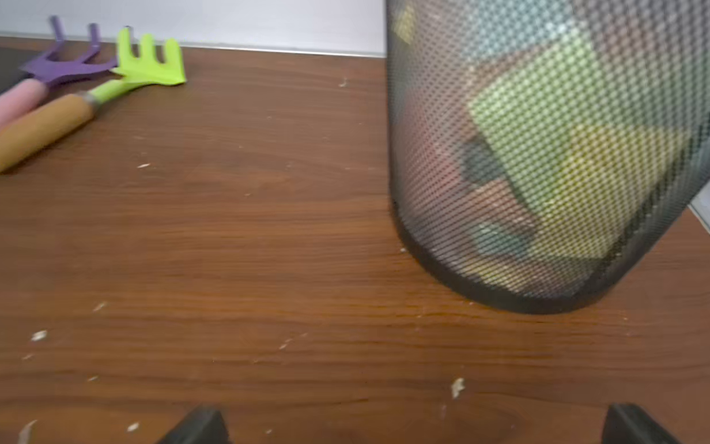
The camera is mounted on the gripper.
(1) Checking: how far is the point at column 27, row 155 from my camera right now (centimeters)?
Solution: Approximately 34 cm.
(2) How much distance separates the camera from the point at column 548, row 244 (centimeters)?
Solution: Approximately 19 cm.
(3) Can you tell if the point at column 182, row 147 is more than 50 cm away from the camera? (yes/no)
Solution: No.
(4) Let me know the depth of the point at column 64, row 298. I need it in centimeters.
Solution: Approximately 26 cm.
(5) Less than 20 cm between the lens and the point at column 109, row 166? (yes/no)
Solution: No.
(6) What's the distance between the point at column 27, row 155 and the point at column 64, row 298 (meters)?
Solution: Approximately 0.15 m.
